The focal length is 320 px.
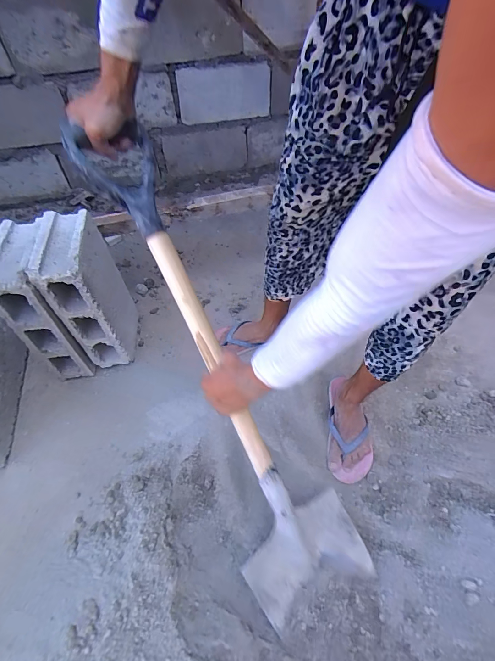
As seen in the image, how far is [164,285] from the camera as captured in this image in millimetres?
1165

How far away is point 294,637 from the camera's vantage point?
552 mm

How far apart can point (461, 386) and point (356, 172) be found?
721mm

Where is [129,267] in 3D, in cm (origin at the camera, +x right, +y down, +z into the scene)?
(-46.7, -24.7, 125.0)

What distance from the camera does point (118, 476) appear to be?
771mm

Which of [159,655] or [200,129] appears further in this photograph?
[200,129]

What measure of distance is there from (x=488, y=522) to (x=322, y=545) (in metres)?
0.33

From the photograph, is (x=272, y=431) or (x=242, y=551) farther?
(x=272, y=431)

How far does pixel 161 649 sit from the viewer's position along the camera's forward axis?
0.49 meters

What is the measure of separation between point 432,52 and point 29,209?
175.5 cm

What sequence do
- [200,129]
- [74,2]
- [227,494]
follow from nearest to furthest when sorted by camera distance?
1. [227,494]
2. [74,2]
3. [200,129]

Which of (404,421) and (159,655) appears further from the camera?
(404,421)

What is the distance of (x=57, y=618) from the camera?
23.54 inches

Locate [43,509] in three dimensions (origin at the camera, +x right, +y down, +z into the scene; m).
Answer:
(-0.473, 0.413, 0.734)

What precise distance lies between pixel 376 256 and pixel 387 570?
0.70 meters

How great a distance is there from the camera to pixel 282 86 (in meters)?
1.46

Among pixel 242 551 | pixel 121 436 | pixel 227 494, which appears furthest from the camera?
pixel 121 436

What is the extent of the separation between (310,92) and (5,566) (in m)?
1.07

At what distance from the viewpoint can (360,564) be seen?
63.6 cm

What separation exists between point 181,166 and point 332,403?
1.37m

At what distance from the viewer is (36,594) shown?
0.64 meters

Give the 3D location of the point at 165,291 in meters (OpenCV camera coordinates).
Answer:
(-0.296, -0.140, 1.147)

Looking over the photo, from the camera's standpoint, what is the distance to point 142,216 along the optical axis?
469 mm
